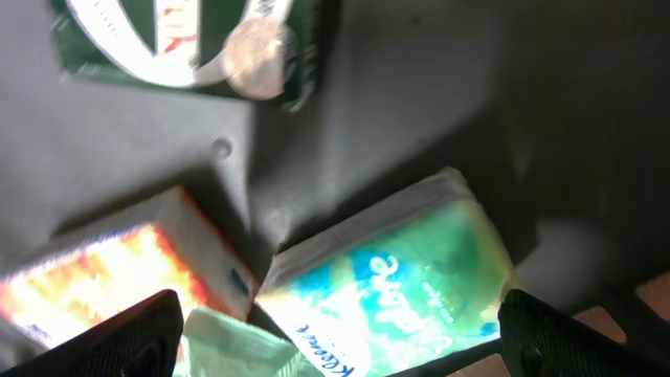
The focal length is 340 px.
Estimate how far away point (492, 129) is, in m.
0.106
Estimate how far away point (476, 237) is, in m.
0.088
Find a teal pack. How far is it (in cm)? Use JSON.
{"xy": [394, 304], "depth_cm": 9.7}
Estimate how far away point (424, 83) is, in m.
0.103
